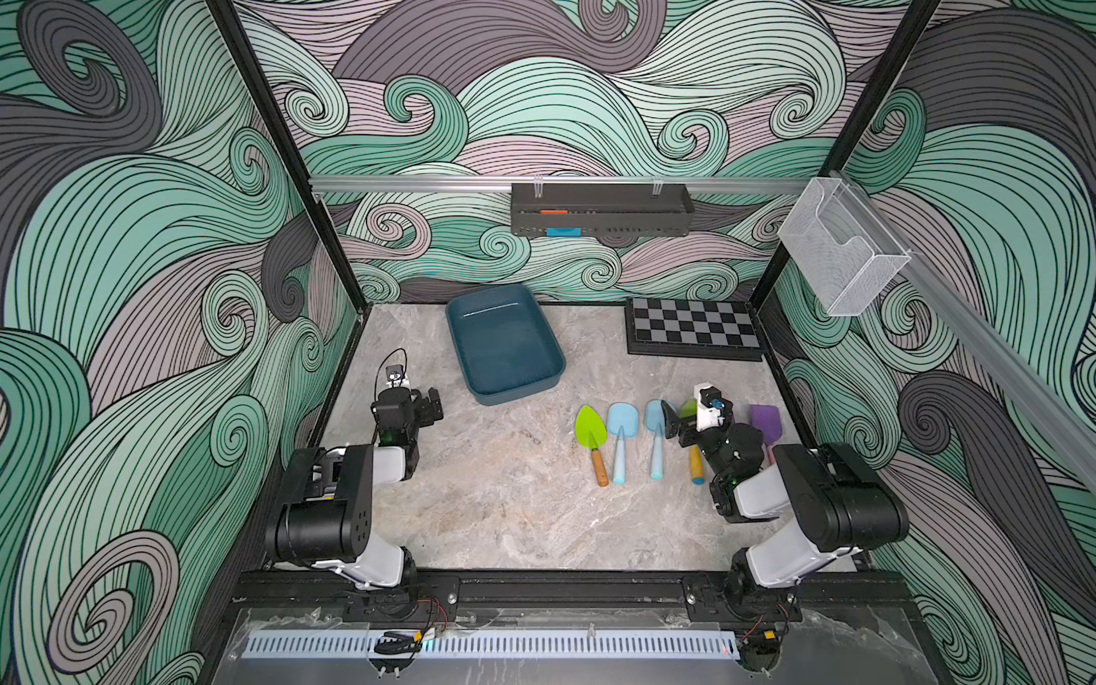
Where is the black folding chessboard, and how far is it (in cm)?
(685, 328), 112.5 cm
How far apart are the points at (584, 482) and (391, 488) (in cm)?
41.1
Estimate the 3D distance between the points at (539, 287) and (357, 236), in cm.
51.3
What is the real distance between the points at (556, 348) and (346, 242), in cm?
63.5
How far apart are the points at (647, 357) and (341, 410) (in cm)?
79.0
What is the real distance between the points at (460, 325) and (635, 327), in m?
0.485
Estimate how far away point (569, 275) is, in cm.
120.9
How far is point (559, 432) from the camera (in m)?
0.967
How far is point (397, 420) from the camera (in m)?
0.733
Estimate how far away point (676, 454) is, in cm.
93.2
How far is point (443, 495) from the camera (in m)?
0.873
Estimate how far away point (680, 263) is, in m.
1.179
